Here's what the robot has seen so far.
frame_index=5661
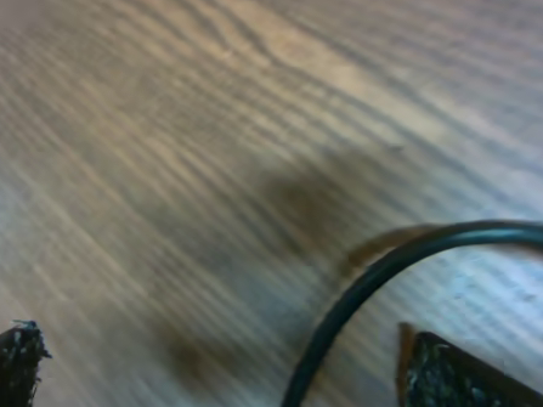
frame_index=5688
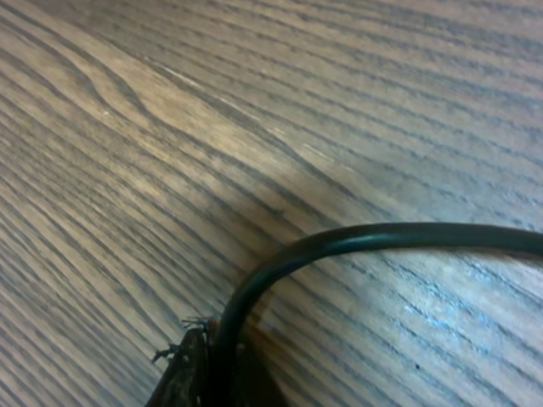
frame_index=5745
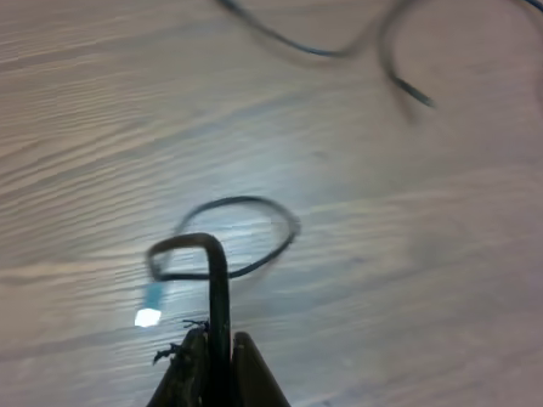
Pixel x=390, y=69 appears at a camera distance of 41.6 cm.
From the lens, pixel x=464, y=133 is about 41.1 cm away.
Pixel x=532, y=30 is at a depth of 44.0 cm.
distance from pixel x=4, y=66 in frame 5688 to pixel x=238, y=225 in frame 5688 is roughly 10.1 cm
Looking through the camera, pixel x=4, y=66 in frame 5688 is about 12.7 cm away.
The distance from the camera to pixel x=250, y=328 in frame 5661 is 11.8 cm.
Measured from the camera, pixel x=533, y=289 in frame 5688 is 9.7 cm away.
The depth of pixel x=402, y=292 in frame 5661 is 11.1 cm.
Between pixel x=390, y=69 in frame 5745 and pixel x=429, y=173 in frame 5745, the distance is 11.2 cm.
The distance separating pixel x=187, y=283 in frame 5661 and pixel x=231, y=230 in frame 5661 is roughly 2.2 cm.
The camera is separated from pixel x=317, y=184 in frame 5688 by 10.7 cm.
